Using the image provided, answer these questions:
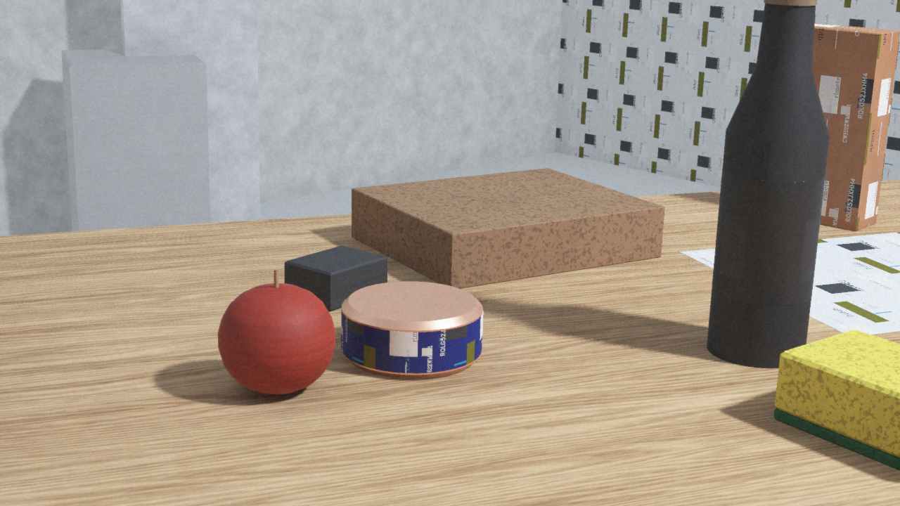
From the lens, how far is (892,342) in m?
0.68

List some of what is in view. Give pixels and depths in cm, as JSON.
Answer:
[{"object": "block", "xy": [336, 273], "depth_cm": 82.1}, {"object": "can", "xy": [411, 329], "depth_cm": 70.2}]

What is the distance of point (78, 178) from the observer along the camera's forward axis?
3.18m

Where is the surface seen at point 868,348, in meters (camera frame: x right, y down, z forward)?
(0.226, 0.052, 0.669)

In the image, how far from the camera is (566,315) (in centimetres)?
83.2

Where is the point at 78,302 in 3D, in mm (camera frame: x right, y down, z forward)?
(-249, 33, 830)

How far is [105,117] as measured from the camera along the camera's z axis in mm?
3163

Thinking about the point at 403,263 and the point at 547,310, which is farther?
the point at 403,263

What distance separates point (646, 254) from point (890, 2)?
3529mm

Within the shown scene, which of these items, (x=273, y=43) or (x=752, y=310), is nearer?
(x=752, y=310)

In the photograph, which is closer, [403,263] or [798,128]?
[798,128]

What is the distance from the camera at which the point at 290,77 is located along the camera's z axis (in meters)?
4.26

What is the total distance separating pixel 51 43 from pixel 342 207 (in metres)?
1.12

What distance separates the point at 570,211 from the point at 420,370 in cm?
27.2

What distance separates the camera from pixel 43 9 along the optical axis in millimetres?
3598

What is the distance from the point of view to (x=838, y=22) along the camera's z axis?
14.032 ft

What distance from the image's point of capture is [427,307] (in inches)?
28.71

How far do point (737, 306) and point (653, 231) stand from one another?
22.7cm
